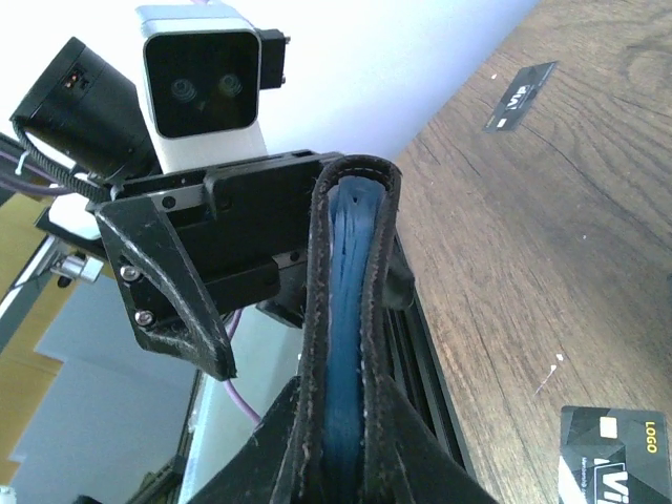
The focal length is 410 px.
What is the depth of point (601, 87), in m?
0.36
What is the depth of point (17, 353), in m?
2.92
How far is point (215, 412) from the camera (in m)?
0.72
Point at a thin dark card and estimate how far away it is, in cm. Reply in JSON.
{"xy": [521, 93], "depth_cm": 44.5}
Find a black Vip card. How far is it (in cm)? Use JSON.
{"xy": [614, 459], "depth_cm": 22.0}
